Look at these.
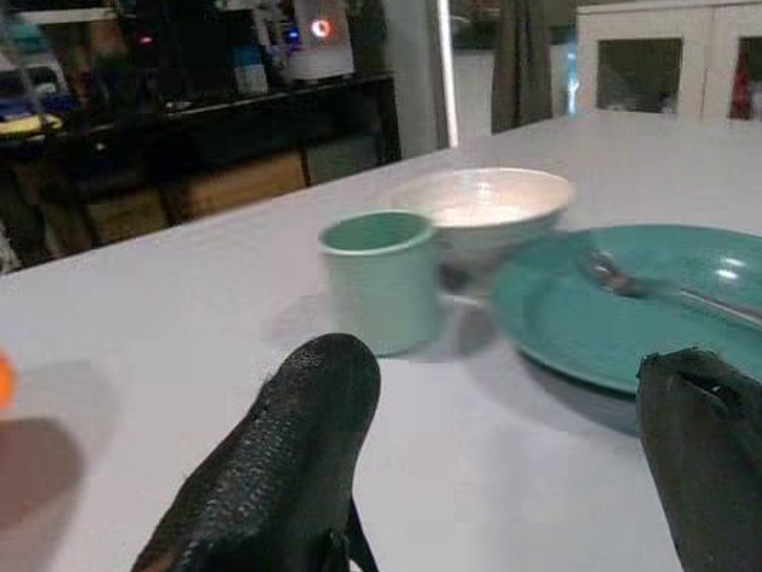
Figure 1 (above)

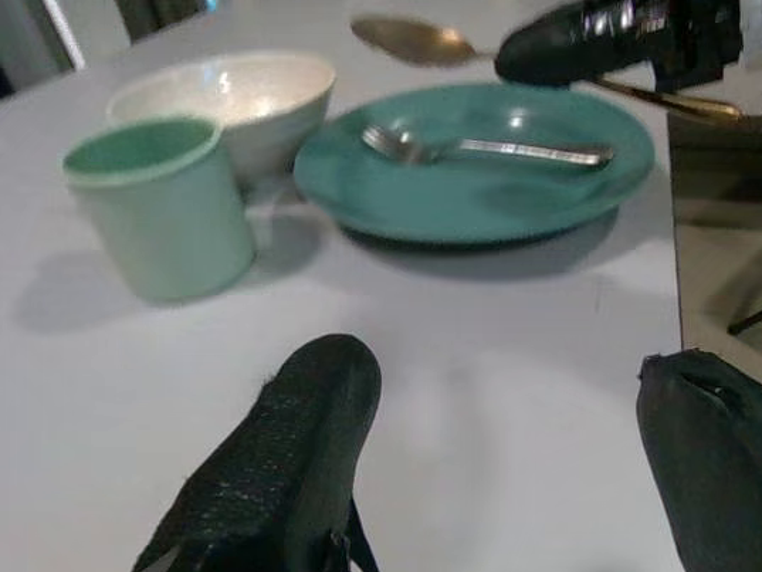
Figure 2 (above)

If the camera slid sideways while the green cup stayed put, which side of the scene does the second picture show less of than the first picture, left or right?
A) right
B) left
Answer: B
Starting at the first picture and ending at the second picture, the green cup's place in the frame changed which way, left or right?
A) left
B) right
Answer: A
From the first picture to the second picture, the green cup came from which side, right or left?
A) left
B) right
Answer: B
